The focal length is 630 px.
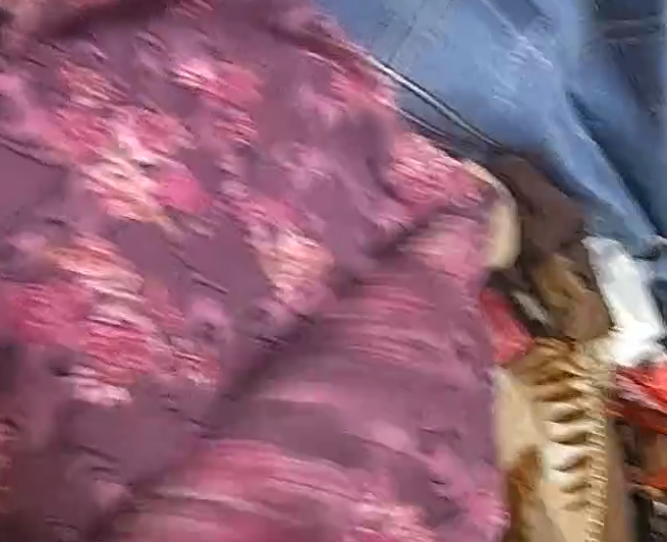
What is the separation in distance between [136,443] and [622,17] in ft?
1.343

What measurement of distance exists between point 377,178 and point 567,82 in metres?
0.193

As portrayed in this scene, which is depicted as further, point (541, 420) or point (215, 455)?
point (541, 420)

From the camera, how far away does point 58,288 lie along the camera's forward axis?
171 millimetres

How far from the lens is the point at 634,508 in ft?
1.722

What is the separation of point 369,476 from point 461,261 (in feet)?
0.541

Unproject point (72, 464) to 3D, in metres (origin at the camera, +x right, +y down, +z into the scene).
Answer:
(-0.070, 0.050, 0.151)

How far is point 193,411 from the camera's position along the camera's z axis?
0.184 meters

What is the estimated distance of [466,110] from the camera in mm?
364

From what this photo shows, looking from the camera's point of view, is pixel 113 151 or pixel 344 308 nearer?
pixel 113 151

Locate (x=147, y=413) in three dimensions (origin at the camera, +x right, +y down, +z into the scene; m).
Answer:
(-0.054, 0.041, 0.174)

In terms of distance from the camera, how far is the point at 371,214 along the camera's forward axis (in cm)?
31.1

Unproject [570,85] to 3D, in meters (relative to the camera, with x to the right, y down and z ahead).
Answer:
(0.171, -0.141, 0.420)

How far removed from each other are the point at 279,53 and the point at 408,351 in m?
0.151

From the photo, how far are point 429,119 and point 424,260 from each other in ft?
0.303

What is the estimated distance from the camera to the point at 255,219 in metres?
0.244

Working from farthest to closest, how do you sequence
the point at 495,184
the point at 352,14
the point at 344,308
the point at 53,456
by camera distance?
the point at 495,184 → the point at 352,14 → the point at 344,308 → the point at 53,456

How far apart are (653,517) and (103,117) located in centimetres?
60.1

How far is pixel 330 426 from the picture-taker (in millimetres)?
216

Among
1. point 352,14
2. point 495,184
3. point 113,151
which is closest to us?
point 113,151

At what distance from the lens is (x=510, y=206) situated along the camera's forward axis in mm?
410

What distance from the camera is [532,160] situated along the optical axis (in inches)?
16.69
